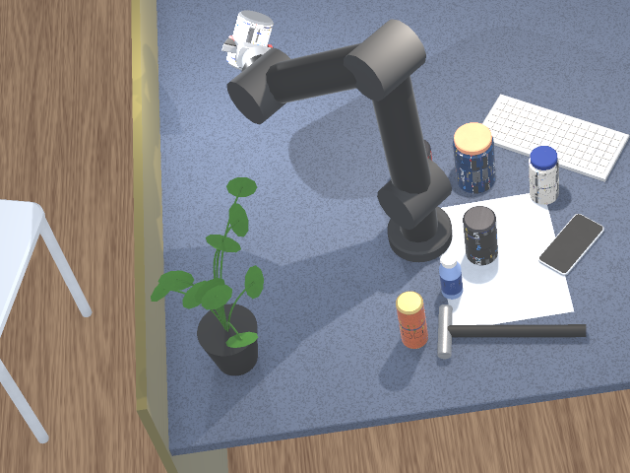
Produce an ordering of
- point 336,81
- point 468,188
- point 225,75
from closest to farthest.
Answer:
1. point 336,81
2. point 468,188
3. point 225,75

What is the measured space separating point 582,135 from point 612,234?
10.01 inches

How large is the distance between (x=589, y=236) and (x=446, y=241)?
0.289 metres

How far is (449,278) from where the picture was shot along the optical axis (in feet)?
8.969

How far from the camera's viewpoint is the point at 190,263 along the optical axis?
2.939m

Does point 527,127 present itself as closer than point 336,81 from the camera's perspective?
No

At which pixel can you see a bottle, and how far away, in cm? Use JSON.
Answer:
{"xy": [450, 276], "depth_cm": 273.0}

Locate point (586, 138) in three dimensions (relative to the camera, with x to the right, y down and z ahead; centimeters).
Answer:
(57.8, -20.9, 296.4)

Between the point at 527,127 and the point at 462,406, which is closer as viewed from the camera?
the point at 462,406

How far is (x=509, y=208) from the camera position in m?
2.906

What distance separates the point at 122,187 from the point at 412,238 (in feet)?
4.515

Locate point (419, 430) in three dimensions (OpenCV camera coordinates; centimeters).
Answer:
(25.6, 47.3, 339.8)

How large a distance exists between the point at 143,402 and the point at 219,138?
0.794 meters

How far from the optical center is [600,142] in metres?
2.956

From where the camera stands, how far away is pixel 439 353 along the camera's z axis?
8.858ft

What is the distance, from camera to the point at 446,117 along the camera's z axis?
3074 mm

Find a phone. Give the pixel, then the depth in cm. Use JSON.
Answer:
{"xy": [571, 244], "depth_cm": 282.1}

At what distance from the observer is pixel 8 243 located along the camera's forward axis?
3327mm

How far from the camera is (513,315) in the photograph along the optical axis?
275.2cm
